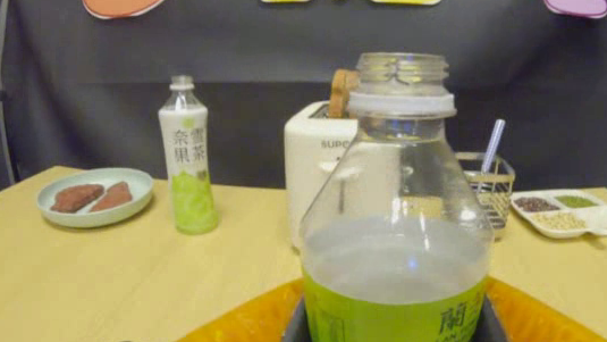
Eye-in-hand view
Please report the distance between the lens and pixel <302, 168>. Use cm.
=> 37
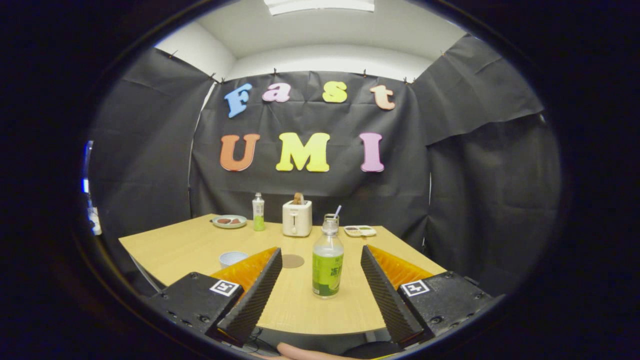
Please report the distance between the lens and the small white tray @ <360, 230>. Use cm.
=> 78
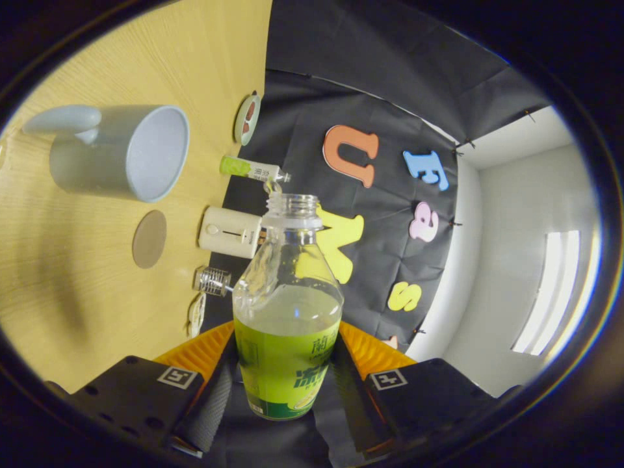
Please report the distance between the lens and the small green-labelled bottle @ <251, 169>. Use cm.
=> 55
